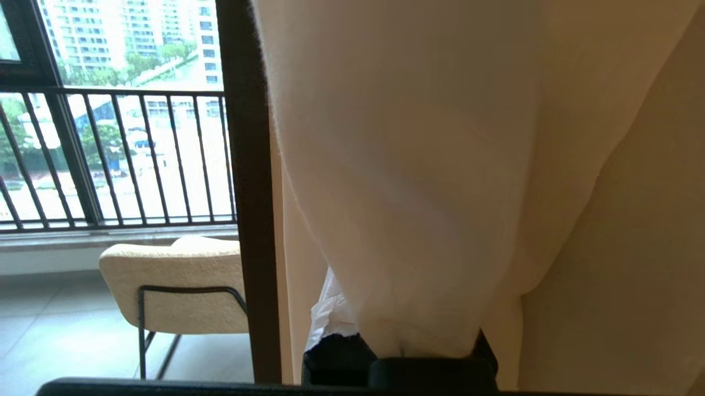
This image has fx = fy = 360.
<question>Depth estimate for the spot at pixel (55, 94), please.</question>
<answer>160.1 cm</answer>
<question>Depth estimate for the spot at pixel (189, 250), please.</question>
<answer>107.3 cm</answer>
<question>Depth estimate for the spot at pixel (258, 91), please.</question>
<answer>25.6 cm</answer>
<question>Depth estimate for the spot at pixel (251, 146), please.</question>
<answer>27.5 cm</answer>
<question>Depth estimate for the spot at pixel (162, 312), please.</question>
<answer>118.2 cm</answer>
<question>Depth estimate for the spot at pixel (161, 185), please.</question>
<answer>192.1 cm</answer>
